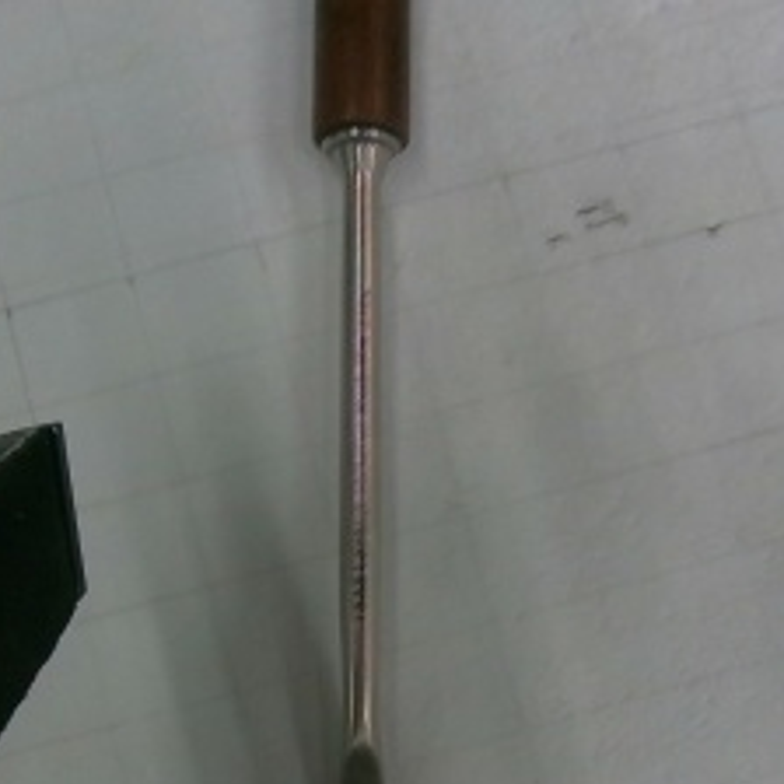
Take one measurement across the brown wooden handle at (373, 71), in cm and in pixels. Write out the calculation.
Physical span ≈ 1.6 cm
Edges: (316, 71), (407, 71)
Span in pixels = 407 - 316 = 91 px
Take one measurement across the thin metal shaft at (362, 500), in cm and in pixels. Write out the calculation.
Physical span ≈ 10.8 cm
Edges: (362, 131), (362, 743)
Span in pixels = 743 - 131 = 612 px
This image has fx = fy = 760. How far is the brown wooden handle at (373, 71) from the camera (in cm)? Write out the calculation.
Depth = focal length · physical span / span in pixels = 760 · 1.6 / 91 = 13.4 cm
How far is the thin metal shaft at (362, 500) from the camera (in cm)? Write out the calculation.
Depth = focal length · physical span / span in pixels = 760 · 10.8 / 612 = 13.4 cm
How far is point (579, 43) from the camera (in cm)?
14.2
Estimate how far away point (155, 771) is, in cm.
13.2
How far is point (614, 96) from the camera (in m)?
0.14
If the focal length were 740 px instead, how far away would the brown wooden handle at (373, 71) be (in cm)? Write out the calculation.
Depth = focal length · physical span / span in pixels = 740 · 1.6 / 91 = 13.0 cm
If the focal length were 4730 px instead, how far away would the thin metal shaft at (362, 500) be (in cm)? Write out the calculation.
Depth = focal length · physical span / span in pixels = 4730 · 10.8 / 612 = 83.5 cm
